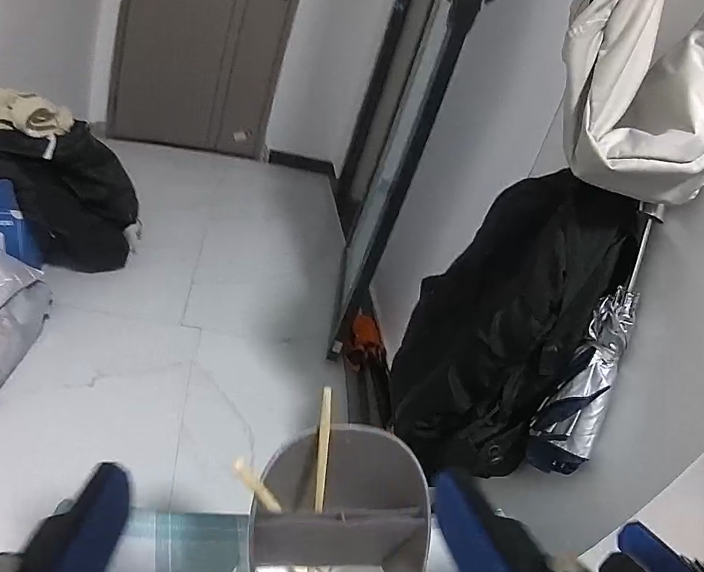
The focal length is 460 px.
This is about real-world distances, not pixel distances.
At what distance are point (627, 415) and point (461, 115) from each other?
0.764m

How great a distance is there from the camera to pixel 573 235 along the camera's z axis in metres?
0.450

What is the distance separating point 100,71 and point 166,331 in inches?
65.72

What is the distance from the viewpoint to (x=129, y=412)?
0.869 m

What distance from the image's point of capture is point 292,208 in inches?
77.96

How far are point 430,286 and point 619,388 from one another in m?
0.354

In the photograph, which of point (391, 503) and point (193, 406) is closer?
point (391, 503)

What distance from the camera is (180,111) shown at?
2189mm

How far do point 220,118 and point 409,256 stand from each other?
157.6 centimetres

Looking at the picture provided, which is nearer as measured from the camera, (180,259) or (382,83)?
(180,259)

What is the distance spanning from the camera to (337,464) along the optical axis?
0.851 ft

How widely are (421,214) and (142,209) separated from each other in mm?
1062

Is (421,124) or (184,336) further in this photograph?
(184,336)

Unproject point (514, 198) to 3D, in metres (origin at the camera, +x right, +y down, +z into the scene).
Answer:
(0.215, -0.118, 0.571)

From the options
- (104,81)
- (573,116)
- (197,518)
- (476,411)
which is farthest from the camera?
(104,81)

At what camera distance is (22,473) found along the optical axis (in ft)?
2.124

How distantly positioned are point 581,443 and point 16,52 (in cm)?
176.4

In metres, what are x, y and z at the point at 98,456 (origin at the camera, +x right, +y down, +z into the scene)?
(-0.491, 0.325, 0.755)

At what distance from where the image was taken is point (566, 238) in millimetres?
452

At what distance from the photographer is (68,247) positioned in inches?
42.45

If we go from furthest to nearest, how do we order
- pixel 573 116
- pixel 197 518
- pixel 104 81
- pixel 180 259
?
1. pixel 104 81
2. pixel 180 259
3. pixel 573 116
4. pixel 197 518

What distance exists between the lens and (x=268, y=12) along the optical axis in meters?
1.961

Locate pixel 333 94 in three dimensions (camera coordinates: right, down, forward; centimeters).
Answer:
(-6.4, -100.1, 225.4)
